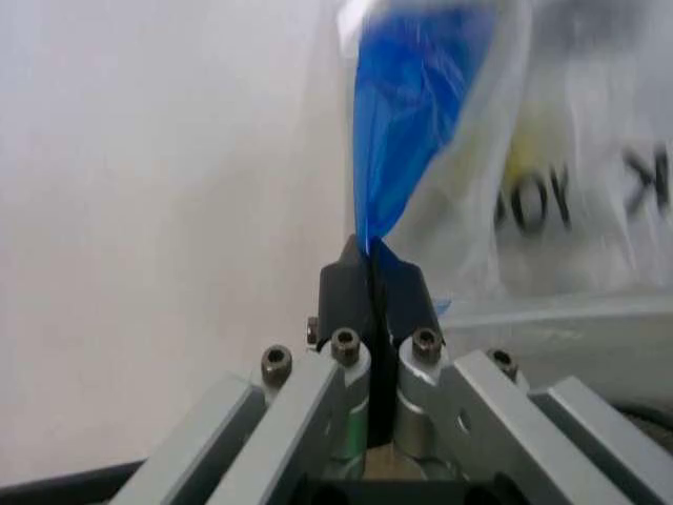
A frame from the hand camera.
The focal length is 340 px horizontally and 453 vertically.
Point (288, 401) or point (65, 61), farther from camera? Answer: Point (65, 61)
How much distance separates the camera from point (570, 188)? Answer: Approx. 35.9 cm
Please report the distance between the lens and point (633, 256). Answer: Approx. 36.6 cm
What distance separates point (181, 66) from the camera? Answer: Approx. 33.3 cm
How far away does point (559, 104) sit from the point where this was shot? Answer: Approx. 33.2 cm
